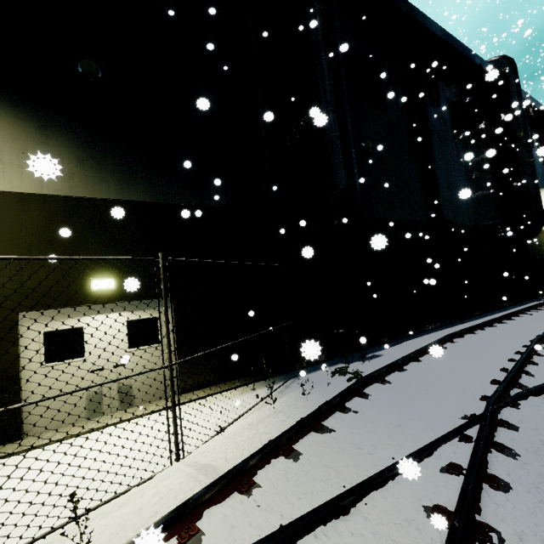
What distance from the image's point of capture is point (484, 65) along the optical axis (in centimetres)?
1744

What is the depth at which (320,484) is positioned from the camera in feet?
9.87

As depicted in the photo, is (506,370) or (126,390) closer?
(506,370)

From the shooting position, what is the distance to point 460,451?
10.6 ft

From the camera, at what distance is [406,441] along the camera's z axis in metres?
3.59

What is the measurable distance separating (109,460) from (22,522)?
3.93ft

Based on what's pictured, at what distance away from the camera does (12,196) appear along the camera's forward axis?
223 inches

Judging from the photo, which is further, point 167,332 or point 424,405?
point 424,405

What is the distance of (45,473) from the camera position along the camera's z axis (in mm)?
4211

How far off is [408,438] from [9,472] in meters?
6.18

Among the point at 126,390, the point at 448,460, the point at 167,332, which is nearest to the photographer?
the point at 448,460

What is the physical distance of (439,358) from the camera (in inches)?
278

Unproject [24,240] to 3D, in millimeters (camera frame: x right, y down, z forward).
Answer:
(-5174, -648, 5680)

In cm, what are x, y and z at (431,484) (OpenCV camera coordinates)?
(164, 218, 279)

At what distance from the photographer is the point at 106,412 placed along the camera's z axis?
6.12 m

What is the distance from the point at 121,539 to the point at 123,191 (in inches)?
258

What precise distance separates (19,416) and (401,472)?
6870 millimetres

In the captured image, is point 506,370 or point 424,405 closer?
point 424,405

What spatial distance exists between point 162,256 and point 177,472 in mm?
2961

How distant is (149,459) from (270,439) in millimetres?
1993

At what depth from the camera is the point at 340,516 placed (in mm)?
2584

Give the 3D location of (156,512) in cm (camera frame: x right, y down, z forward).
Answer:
(-121, 252, 285)

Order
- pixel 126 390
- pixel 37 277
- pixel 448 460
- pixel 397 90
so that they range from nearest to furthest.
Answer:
1. pixel 448 460
2. pixel 37 277
3. pixel 126 390
4. pixel 397 90
